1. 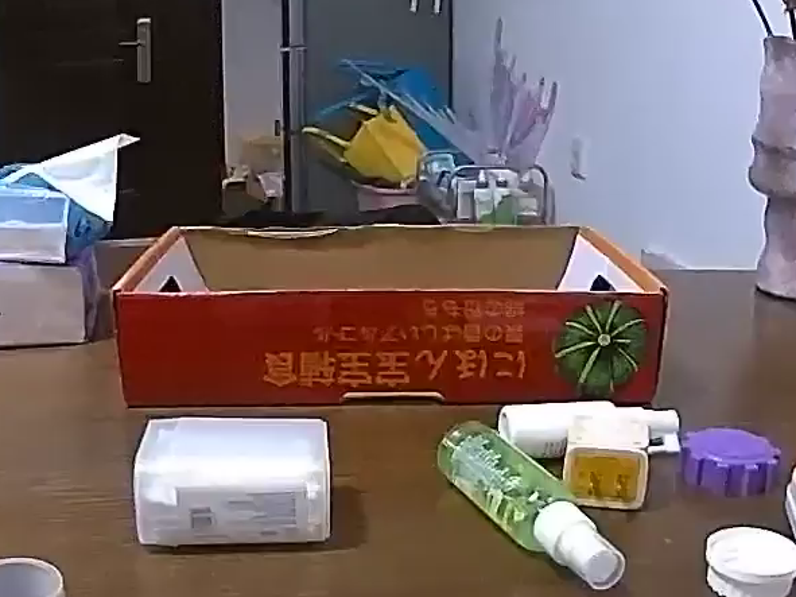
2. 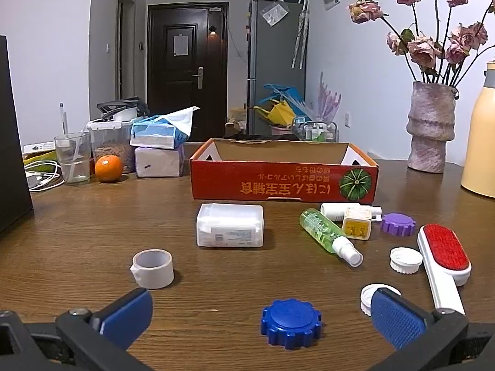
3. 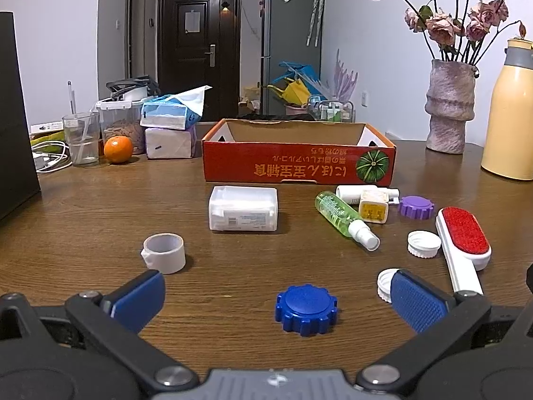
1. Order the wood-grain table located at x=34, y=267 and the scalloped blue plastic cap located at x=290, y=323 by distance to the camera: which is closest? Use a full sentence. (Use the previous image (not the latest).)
Of the wood-grain table located at x=34, y=267 and the scalloped blue plastic cap located at x=290, y=323, the camera is closer to the scalloped blue plastic cap.
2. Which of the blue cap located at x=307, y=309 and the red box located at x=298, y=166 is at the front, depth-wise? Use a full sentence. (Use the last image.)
Of the blue cap located at x=307, y=309 and the red box located at x=298, y=166, the camera is closer to the blue cap.
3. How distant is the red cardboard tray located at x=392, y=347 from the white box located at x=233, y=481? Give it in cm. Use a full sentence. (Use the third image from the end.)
The distance of the white box located at x=233, y=481 from the red cardboard tray located at x=392, y=347 is about 19.2 centimetres.
